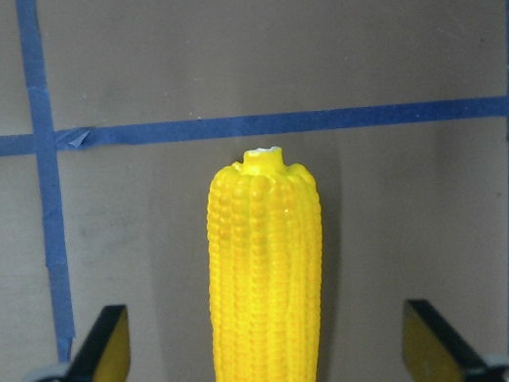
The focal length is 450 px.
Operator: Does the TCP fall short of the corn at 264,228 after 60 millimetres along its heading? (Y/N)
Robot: N.
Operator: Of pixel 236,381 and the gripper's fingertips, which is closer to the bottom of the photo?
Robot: Pixel 236,381.
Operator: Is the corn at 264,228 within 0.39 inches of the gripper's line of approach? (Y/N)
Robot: N.
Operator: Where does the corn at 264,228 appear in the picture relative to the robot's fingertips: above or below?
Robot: Above.
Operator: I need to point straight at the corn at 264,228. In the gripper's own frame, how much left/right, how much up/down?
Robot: 2 millimetres to the right; 23 millimetres up.
